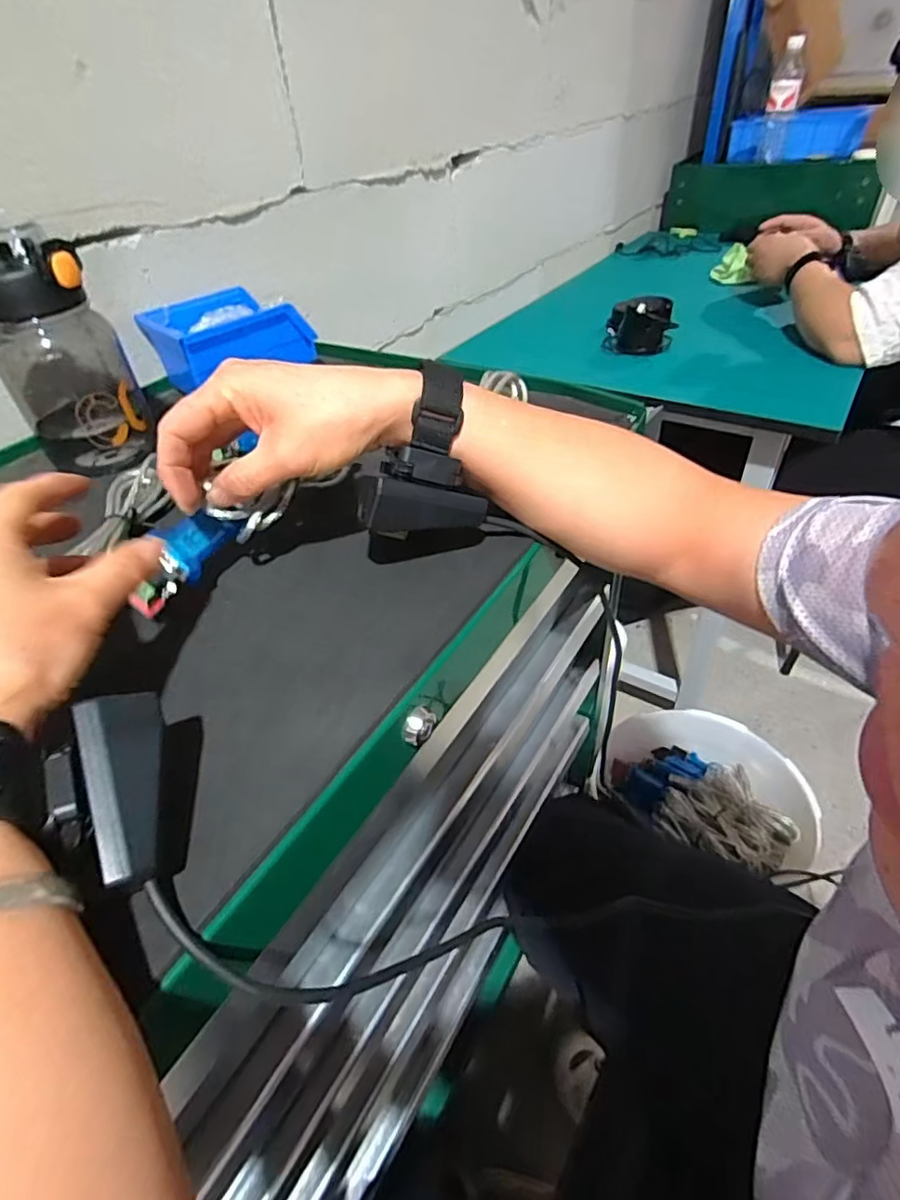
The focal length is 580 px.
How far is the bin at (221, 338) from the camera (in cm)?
59.5
